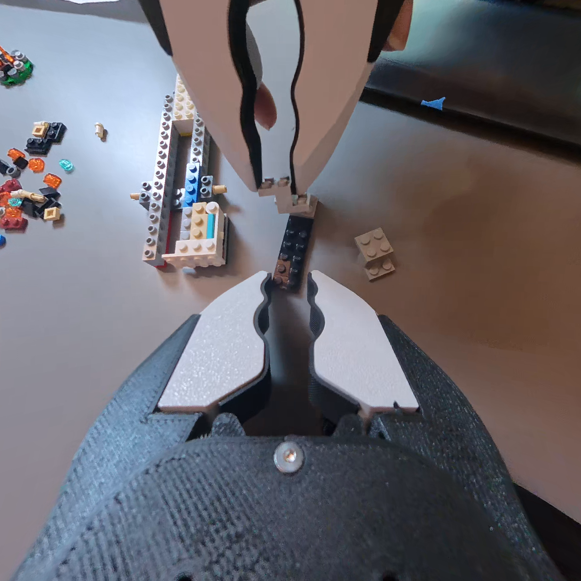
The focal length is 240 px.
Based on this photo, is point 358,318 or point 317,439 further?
point 358,318

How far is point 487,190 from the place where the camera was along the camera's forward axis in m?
0.15

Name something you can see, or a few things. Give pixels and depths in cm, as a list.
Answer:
- long black plate (295, 245): 15.0 cm
- grey plates (298, 202): 12.1 cm

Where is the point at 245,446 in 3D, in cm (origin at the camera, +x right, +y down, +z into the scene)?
(-1.0, 3.3, 5.1)

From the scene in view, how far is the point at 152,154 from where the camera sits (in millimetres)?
183

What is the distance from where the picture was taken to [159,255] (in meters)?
0.15

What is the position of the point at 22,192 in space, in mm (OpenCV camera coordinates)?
(-193, -71, 176)

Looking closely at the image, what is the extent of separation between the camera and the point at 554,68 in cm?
15.5

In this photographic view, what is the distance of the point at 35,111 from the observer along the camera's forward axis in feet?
0.67

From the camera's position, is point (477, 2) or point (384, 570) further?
point (477, 2)

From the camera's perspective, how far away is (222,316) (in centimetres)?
9.4

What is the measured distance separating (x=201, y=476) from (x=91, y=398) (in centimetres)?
13.8

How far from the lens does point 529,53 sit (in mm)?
160

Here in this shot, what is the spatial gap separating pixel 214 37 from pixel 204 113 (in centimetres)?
2.3

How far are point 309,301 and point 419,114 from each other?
159 millimetres

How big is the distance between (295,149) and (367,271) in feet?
0.25

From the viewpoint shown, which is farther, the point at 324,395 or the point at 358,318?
the point at 358,318

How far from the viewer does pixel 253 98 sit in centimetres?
9.9
